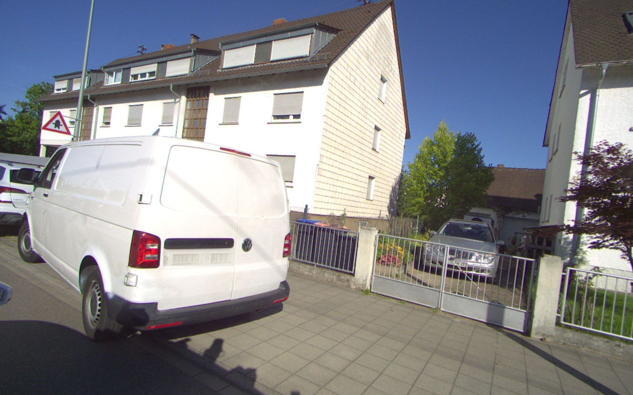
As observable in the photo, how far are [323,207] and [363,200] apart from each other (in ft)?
14.2

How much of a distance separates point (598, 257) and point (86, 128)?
3005 centimetres

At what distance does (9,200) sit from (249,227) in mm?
6443

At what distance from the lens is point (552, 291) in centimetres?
452

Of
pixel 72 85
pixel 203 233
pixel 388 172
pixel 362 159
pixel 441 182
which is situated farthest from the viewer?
pixel 72 85

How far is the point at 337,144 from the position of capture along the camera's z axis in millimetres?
14716

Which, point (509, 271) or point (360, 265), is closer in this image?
point (360, 265)

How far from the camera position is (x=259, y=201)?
340 cm

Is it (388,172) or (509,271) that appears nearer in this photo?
(509,271)

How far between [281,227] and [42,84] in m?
50.3

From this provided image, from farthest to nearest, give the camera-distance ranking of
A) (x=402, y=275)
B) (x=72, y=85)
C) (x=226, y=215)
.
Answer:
(x=72, y=85)
(x=402, y=275)
(x=226, y=215)

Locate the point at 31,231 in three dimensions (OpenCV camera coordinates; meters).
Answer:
(-4.36, 0.37, 4.96)

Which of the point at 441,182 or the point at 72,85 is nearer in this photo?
the point at 441,182

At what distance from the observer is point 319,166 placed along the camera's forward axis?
13.5m

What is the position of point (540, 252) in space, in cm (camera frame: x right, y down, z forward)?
(728, 146, 1064)

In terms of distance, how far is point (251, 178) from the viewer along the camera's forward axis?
3346 millimetres

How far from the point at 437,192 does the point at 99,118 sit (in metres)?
23.4

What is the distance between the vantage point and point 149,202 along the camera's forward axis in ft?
8.60

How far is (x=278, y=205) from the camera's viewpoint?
144 inches

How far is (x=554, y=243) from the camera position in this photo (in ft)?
34.3

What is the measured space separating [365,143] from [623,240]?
41.3 feet

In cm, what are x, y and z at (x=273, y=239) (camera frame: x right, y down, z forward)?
(-49, 35, 358)

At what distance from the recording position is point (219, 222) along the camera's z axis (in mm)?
2995
